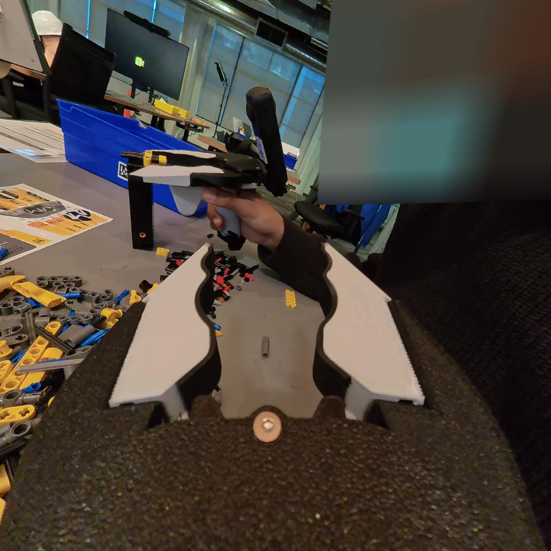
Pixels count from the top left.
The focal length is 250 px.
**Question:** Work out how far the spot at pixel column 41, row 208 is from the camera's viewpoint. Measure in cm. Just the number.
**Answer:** 30.4

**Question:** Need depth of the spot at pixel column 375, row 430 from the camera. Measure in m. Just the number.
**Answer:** 0.053

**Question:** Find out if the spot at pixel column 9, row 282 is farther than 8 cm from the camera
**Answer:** Yes

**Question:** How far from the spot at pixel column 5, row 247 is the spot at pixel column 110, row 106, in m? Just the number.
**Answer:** 2.861

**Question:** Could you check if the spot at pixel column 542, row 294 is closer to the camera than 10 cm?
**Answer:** No

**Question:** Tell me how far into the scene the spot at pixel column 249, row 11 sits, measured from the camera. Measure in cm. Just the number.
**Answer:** 455.8

